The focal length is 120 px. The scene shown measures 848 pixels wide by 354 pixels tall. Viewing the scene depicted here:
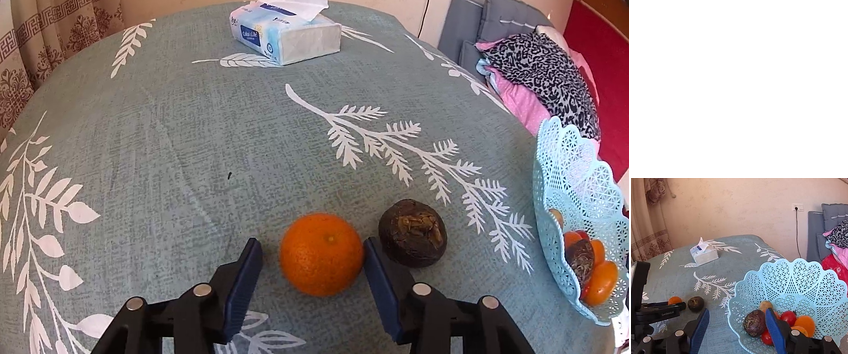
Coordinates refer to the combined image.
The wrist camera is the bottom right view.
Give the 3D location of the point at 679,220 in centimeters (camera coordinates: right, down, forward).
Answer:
(-63.2, -51.3, 107.2)

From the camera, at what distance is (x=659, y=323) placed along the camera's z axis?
0.208 metres

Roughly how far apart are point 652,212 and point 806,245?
6.206ft

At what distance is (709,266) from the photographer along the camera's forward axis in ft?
1.354

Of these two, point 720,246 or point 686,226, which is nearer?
point 720,246

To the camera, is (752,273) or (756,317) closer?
(756,317)

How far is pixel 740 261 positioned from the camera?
1.362 ft

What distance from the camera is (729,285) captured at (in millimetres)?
311

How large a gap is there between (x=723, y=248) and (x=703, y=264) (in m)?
0.155

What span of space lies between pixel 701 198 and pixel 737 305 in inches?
47.04

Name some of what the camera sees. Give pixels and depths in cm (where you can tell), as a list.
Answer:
- light blue lattice basket [804,278]: 23.0 cm
- orange [805,324]: 13.6 cm
- dark fruit [696,304]: 23.3 cm
- tomato [788,317]: 16.3 cm
- curtain [636,219]

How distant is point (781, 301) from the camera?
22.3 centimetres

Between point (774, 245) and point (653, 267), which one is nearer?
point (653, 267)

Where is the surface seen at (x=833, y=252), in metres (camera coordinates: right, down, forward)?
(1.067, -0.197, 1.020)

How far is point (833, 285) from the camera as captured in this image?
17.1 cm

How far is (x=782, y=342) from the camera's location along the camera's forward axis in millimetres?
63

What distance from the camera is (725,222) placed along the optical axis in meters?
1.181

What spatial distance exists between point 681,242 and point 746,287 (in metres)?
1.195
